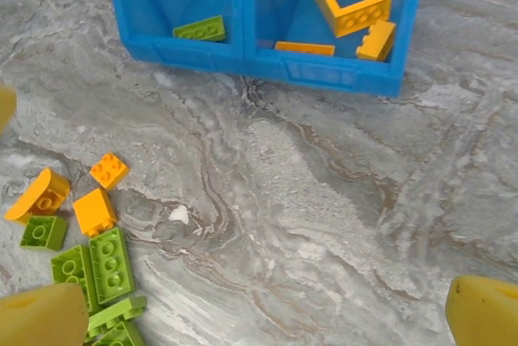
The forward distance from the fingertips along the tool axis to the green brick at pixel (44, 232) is 22.6 centimetres.
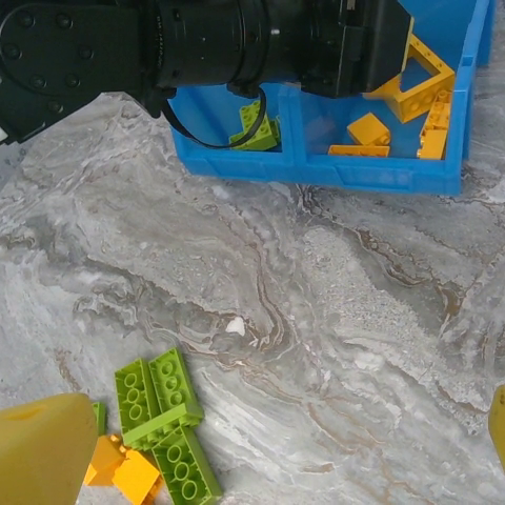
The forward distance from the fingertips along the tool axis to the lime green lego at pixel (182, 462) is 15.9 centimetres.
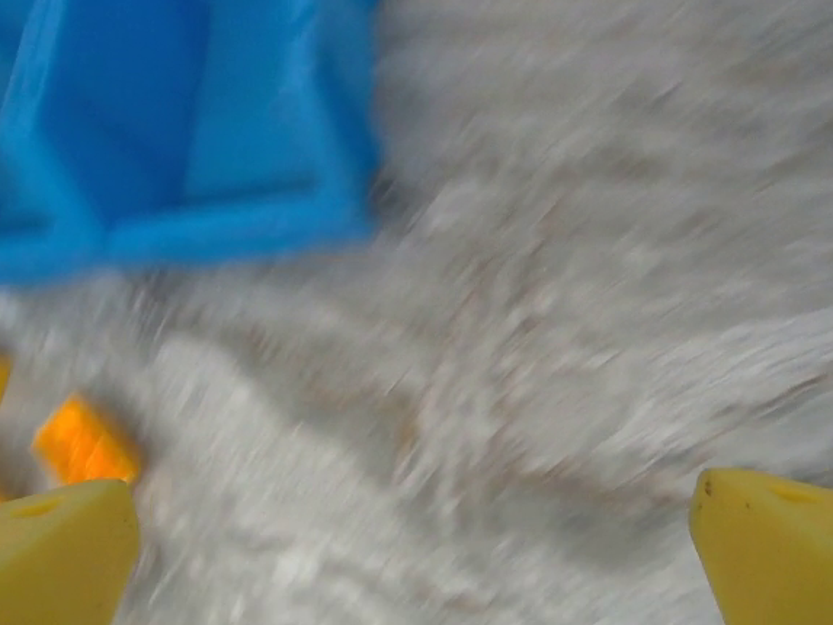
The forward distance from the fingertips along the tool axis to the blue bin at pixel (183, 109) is 32.6 centimetres.
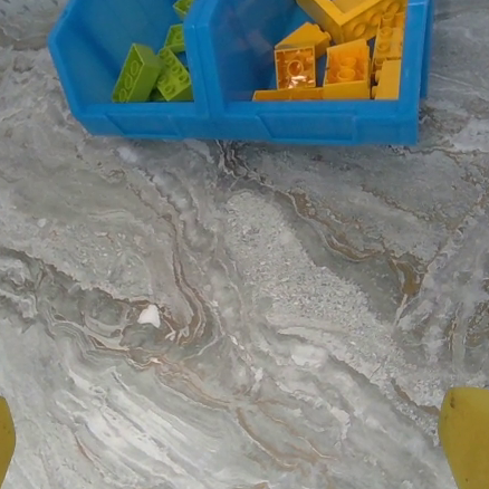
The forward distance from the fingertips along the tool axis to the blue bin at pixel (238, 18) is 31.8 centimetres.
